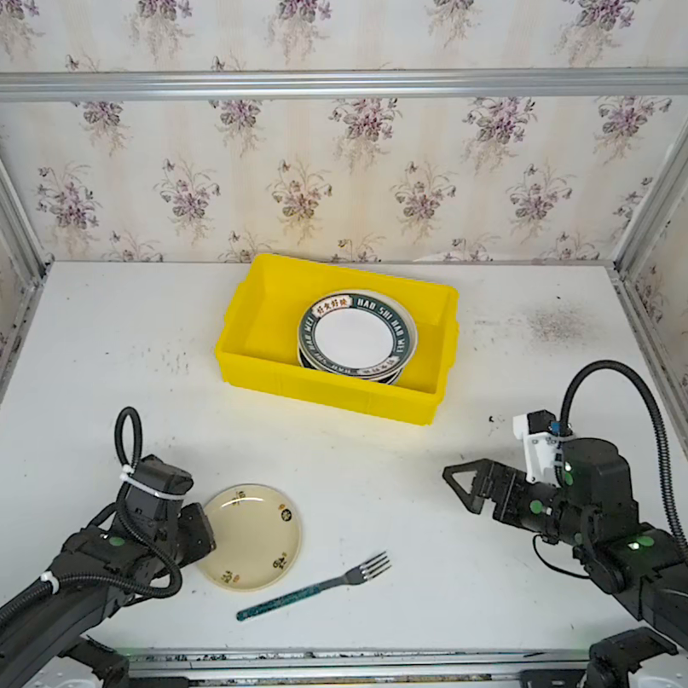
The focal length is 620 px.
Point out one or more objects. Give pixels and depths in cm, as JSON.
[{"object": "green text-rimmed white plate", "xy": [372, 336], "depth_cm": 105.1}, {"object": "yellow plastic bin", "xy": [257, 348], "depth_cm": 111.9}]
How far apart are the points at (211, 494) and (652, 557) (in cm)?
57.6
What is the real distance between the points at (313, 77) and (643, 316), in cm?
78.8
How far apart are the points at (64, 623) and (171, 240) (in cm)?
81.7
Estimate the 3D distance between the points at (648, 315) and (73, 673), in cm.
115.3
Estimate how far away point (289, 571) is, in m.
0.851
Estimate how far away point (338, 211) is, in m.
1.208
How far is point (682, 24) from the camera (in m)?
0.947
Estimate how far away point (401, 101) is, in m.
1.057
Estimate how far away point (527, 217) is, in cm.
122.8
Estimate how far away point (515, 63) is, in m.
1.001
